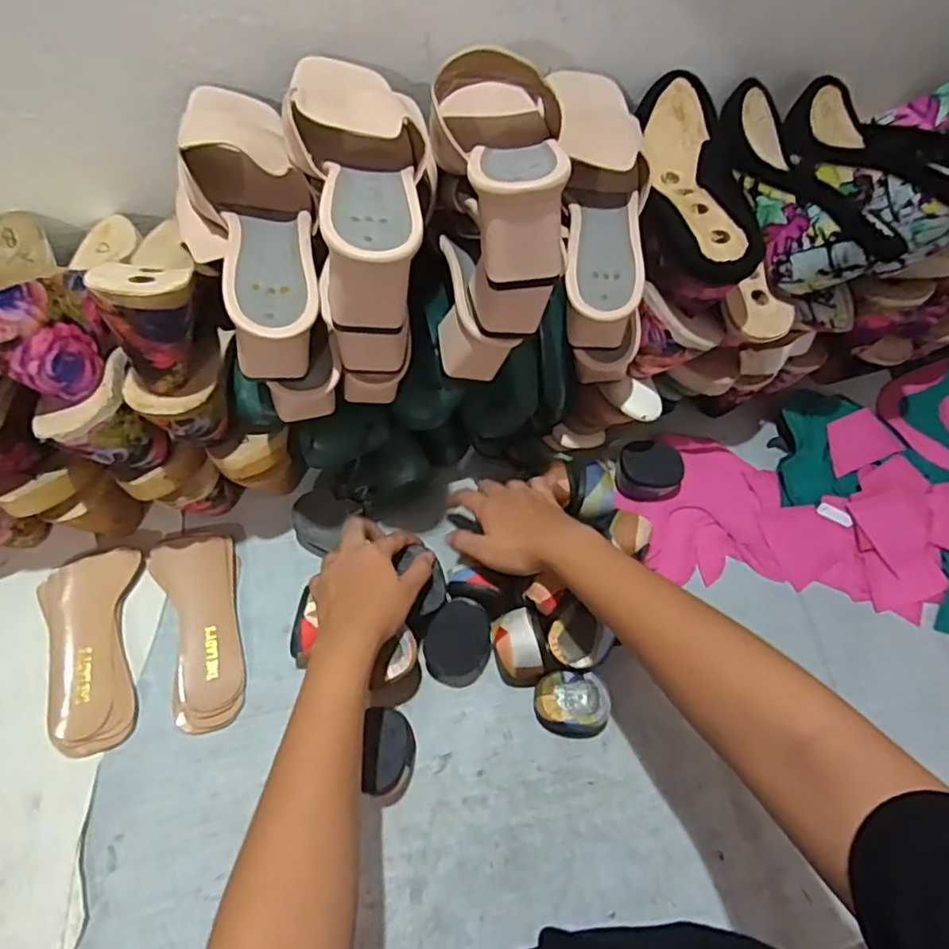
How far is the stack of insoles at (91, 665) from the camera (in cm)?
53.7
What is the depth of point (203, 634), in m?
0.55
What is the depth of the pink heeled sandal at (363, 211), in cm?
41.4
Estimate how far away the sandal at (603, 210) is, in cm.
51.2
